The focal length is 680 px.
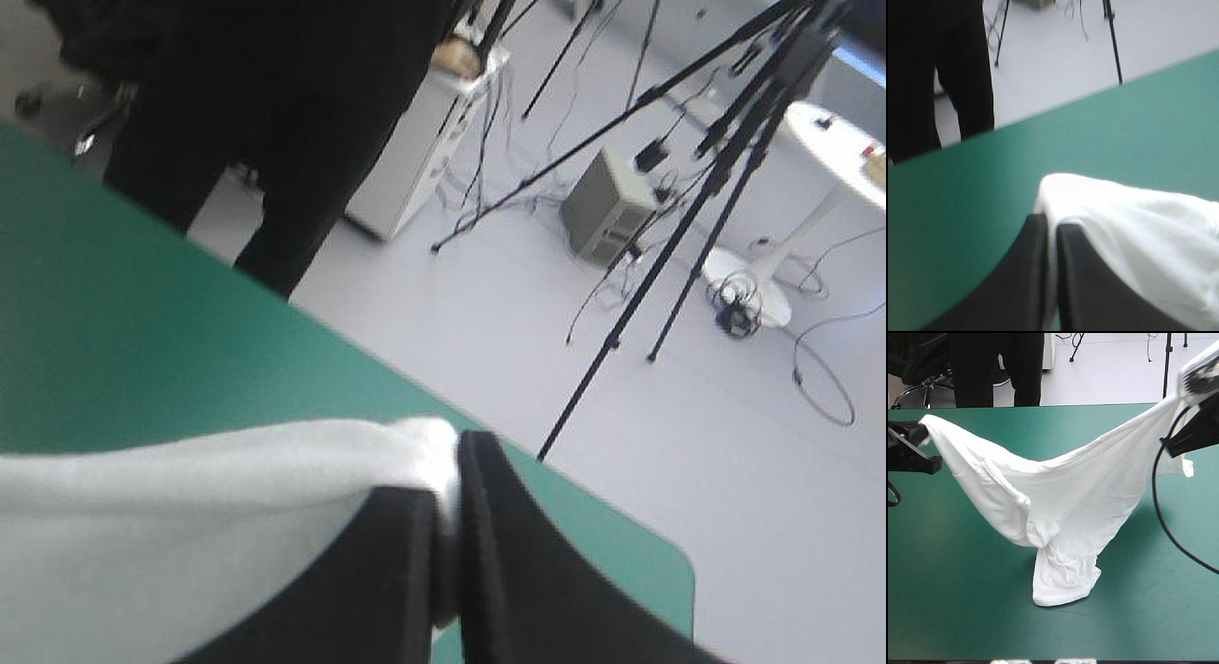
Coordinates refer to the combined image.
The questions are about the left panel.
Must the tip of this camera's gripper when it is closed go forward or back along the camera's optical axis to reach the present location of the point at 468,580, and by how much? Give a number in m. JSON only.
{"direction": "back", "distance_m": 0.033}

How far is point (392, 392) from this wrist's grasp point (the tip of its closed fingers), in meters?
0.668

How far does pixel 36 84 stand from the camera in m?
2.086

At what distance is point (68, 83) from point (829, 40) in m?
2.113

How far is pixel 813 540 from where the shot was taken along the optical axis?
209.8cm

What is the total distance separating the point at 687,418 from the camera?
2.268 metres

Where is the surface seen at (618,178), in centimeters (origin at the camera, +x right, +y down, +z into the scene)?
(67.8, -46.2, 262.4)

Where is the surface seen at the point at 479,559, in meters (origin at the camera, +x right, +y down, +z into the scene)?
(0.004, 0.030, 0.080)

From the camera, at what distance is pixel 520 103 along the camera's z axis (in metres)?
3.453

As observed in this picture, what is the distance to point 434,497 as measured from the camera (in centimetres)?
9.5

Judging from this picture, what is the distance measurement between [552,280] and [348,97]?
158.4 cm

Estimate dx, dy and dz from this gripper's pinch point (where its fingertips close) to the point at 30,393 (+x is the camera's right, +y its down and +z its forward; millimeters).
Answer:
(-365, 51, 489)

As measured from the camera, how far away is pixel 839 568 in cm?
206.3

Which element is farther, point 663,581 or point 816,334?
point 816,334

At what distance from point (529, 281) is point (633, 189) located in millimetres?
549

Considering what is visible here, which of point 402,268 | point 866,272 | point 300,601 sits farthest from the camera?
point 866,272

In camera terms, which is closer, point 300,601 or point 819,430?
point 300,601

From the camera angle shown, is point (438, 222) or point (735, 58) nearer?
point (735, 58)

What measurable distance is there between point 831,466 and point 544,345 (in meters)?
1.123

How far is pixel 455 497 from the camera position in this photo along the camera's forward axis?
101mm

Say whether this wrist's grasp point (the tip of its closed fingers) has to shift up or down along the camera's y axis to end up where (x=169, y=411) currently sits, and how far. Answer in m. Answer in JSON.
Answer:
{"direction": "down", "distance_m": 0.075}

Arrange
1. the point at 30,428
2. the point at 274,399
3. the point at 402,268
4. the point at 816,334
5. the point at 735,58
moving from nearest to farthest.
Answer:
the point at 30,428, the point at 274,399, the point at 735,58, the point at 402,268, the point at 816,334

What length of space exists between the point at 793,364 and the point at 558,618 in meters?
3.101

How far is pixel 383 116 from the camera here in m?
1.159

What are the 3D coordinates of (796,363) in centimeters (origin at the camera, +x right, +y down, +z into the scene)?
(145.2, 26.1, 282.6)

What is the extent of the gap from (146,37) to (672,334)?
199.2cm

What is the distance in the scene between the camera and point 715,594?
5.868 feet
